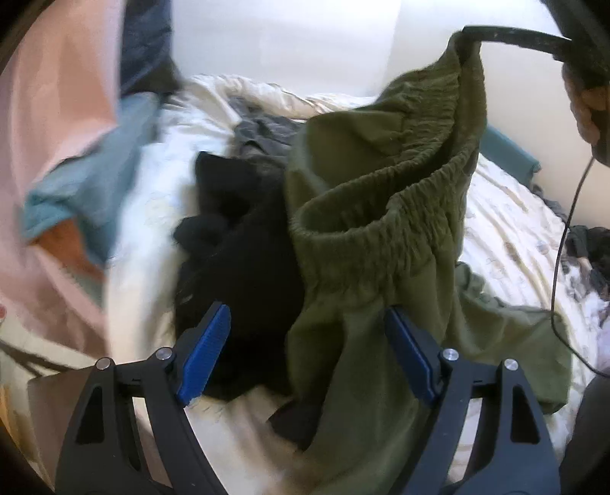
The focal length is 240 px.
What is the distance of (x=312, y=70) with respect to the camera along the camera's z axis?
1.142m

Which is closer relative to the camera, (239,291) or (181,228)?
(239,291)

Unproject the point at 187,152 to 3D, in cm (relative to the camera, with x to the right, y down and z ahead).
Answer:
(-21.4, -16.8, 35.9)

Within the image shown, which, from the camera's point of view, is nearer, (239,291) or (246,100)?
(239,291)

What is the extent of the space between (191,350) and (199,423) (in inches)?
6.60

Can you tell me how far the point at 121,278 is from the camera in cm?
17.2

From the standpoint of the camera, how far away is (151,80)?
39.4 cm

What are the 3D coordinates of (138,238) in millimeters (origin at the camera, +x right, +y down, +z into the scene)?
(-172, -7, 196)

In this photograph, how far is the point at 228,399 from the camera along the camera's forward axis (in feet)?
0.581

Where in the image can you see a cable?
[557, 264]

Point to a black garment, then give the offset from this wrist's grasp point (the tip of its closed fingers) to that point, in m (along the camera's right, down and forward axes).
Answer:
[236, 248], offset (-0.049, -0.033, 0.032)

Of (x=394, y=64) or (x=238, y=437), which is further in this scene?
(x=394, y=64)

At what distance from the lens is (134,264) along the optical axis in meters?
0.183

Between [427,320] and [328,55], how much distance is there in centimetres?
157.7

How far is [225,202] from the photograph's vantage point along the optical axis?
9.45 inches

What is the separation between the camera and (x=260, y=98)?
0.742m

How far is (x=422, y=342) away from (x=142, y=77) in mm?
694

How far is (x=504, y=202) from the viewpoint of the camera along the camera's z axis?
59.7 centimetres

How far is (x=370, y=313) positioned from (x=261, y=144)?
14.96 inches

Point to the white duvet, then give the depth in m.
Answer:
[507,228], 0.487 m
